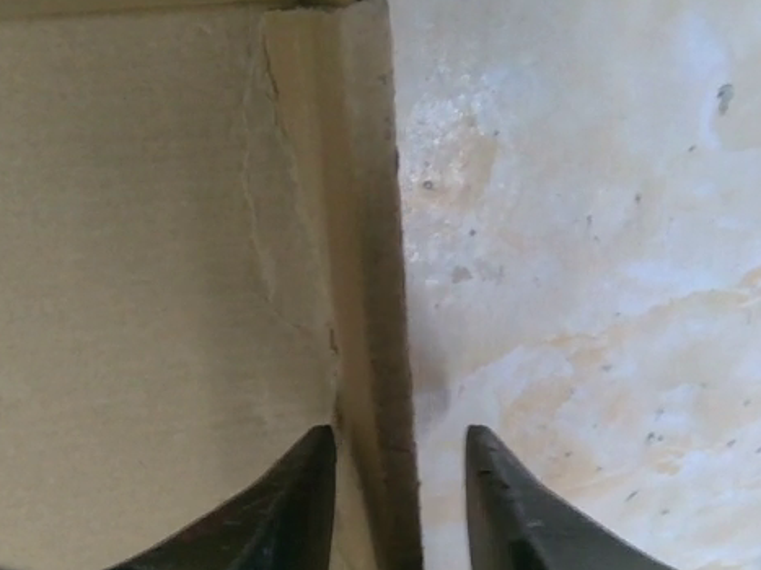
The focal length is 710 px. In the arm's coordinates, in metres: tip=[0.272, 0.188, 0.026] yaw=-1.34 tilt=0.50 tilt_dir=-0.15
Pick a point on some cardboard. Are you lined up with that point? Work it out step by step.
Cardboard: at (65, 276)
Spot straight below the gripper: (400, 438)
Offset right in the image ≈ -0.061 m
Offset up in the image ≈ 0.037 m
Image right, in the arm's axes = (cos(yaw), sin(yaw)) = (cos(-1.34), sin(-1.34)) = (0.229, -0.973)
Image up, in the arm's axes = (-sin(yaw), cos(yaw)) = (0.973, 0.229)
Move = offset right · image right + offset up · image up = -0.061 · (0.229, -0.973) + 0.037 · (0.973, 0.229) = (0.022, 0.068) m
Goal = tip + move = (0.272, 0.188) + (0.022, 0.068) = (0.294, 0.256) m
Length of the move = √(0.022² + 0.068²) = 0.071 m
Lined up (within 0.02 m)? 0.071 ≥ 0.02, so no
